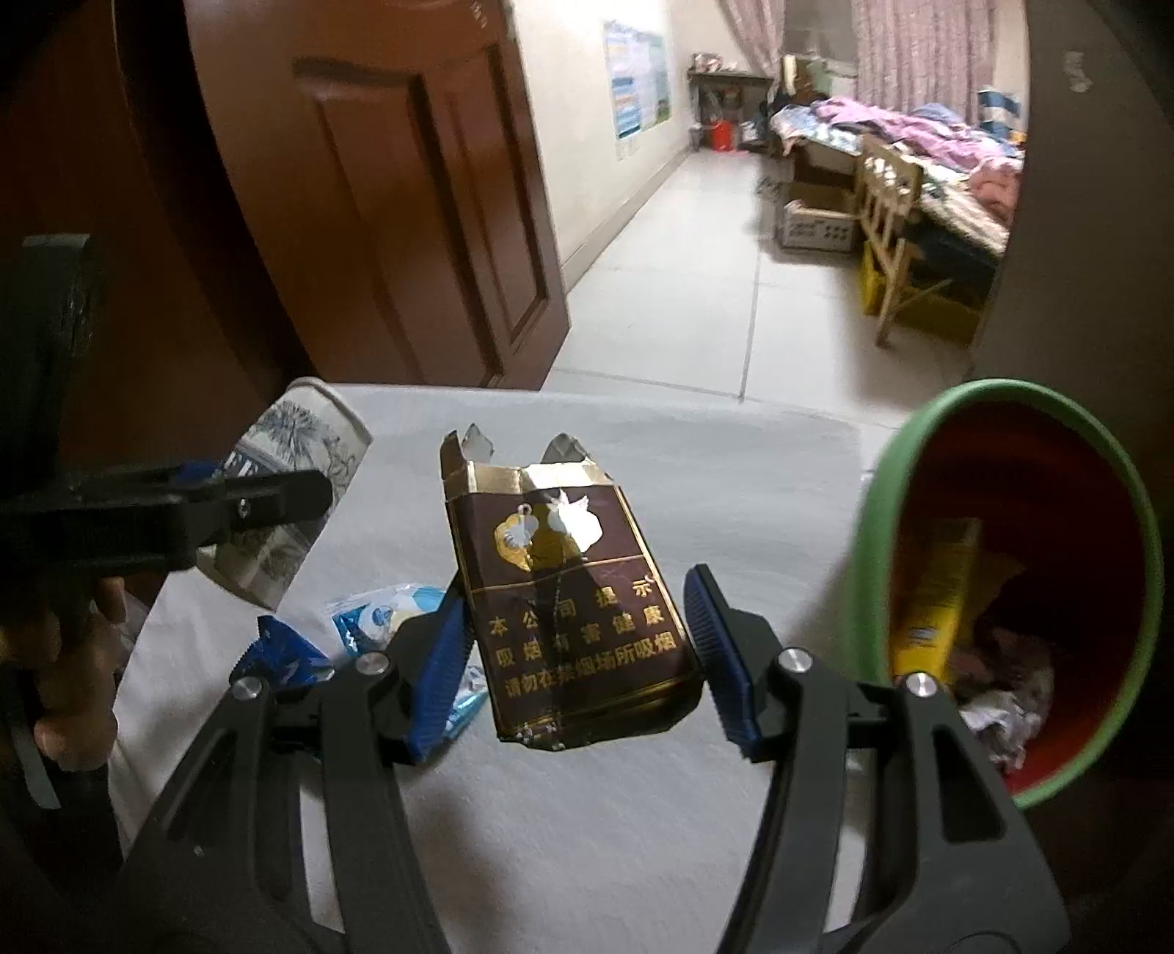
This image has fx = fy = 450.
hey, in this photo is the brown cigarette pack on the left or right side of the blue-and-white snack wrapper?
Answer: right
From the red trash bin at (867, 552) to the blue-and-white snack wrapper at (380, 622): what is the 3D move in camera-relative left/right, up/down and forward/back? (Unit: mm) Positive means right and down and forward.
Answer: -223, 42, 39
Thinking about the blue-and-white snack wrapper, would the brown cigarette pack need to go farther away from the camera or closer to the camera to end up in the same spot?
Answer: farther
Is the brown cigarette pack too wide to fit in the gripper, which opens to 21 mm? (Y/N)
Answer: Y
